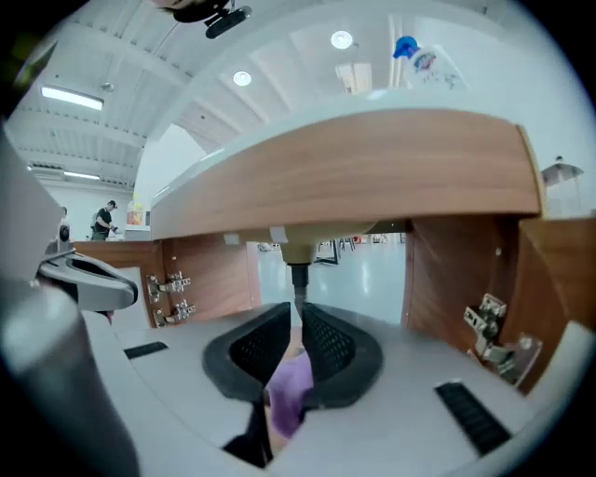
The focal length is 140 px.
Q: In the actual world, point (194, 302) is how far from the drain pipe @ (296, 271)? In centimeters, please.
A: About 29.8 centimeters apart.
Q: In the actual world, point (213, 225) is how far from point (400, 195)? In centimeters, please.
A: About 15.4 centimeters apart.
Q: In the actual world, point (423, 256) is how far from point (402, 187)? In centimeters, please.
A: About 30.0 centimeters apart.
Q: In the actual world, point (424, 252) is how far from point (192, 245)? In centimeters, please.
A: About 57.4 centimeters apart.
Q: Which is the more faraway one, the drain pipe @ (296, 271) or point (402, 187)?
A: The drain pipe @ (296, 271) sits farther back.
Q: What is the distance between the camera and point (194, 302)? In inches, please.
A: It's about 12.1 inches away.
